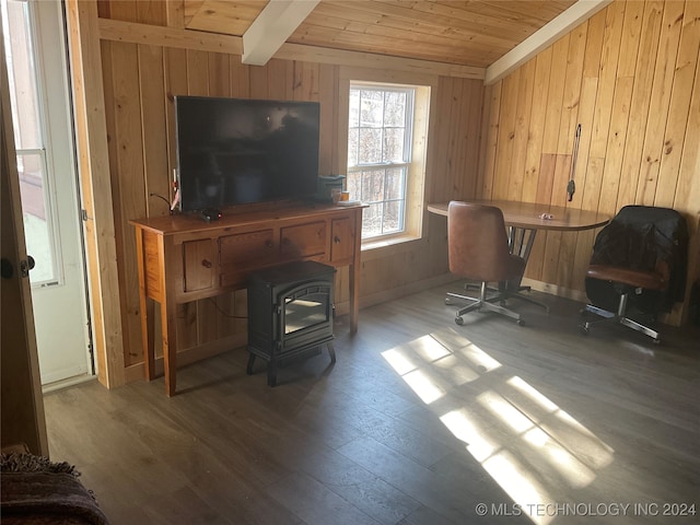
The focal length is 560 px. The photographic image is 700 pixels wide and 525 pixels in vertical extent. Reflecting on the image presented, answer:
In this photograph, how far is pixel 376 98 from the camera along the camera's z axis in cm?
446

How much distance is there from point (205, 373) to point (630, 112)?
3.74 m

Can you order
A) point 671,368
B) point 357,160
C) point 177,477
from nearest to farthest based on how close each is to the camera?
point 177,477, point 671,368, point 357,160

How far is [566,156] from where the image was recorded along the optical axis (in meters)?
4.87

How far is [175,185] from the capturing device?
313 cm

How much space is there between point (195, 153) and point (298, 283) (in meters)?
0.90

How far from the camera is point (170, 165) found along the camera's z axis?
3164mm

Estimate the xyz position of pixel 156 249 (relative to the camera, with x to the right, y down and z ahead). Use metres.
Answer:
(-0.99, -0.06, 2.89)

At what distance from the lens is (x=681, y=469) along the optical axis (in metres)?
2.49

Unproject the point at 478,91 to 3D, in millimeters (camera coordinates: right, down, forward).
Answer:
(1176, -1566, 5152)

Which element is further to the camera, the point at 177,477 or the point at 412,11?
the point at 412,11

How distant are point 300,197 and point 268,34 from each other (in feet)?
3.36

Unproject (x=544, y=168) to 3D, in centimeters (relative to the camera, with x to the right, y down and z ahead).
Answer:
(173, -83, 502)

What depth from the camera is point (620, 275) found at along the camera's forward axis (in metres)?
4.02

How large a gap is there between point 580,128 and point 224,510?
4.10 metres

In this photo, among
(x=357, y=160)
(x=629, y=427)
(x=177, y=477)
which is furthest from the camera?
(x=357, y=160)

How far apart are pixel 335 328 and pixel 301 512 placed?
1994 mm

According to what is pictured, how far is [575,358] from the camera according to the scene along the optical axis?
3.66 meters

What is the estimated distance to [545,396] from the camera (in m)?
3.14

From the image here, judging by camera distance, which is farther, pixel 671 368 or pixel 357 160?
pixel 357 160

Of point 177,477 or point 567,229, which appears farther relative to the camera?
point 567,229

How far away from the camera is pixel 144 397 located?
3.01 meters

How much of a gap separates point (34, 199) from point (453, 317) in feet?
9.65
